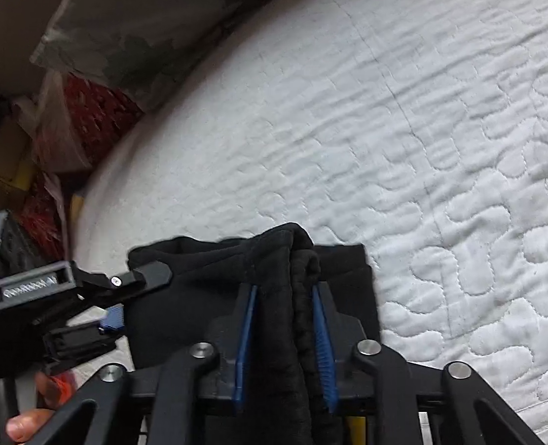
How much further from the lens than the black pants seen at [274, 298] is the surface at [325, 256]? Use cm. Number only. 2.5
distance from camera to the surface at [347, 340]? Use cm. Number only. 8.4
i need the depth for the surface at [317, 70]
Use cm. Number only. 21.1
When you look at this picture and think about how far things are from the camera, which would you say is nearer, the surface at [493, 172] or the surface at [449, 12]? surface at [493, 172]
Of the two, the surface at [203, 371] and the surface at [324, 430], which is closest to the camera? surface at [203, 371]
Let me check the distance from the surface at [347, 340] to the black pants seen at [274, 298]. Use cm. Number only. 4.6
